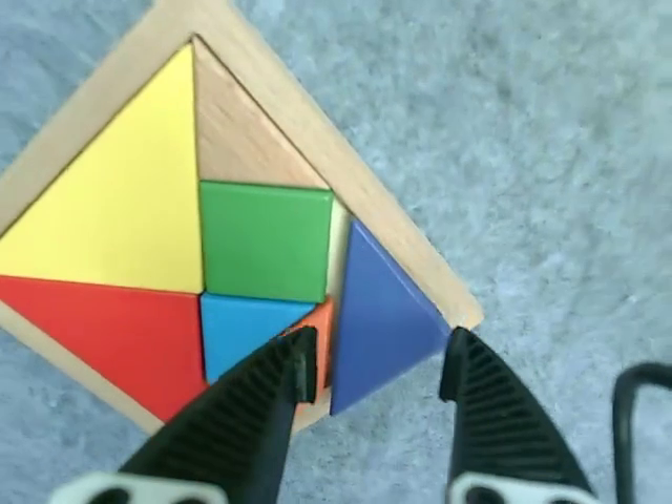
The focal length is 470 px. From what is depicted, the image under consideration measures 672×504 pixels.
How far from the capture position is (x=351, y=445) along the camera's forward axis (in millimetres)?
181

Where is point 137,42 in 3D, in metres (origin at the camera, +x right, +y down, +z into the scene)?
(-0.049, -0.049, 0.111)

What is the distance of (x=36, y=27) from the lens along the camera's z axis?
119 mm

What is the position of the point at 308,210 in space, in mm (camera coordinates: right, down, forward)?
(-11, -11, 128)

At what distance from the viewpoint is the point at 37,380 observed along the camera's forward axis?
172mm

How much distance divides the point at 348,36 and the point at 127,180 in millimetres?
69

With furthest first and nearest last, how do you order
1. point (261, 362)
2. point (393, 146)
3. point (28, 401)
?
1. point (28, 401)
2. point (393, 146)
3. point (261, 362)

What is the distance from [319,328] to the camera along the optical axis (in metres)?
0.14

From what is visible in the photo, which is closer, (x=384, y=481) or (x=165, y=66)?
(x=165, y=66)

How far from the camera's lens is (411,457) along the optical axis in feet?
0.60

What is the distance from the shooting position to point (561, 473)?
7.9 cm

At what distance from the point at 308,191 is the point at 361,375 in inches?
2.56

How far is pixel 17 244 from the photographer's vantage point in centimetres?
13.7

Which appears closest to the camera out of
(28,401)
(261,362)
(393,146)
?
(261,362)

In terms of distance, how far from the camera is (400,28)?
0.384 ft

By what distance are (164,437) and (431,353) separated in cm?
8.8

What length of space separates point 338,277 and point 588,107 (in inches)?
3.22

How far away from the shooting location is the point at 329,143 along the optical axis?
0.403ft

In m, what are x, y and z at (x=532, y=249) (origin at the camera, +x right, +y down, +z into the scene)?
(0.055, -0.001, 0.142)

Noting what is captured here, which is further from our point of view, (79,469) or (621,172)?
(79,469)

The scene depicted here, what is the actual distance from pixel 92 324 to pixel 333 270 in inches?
3.06

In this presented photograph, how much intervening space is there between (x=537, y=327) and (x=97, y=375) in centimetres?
14.6
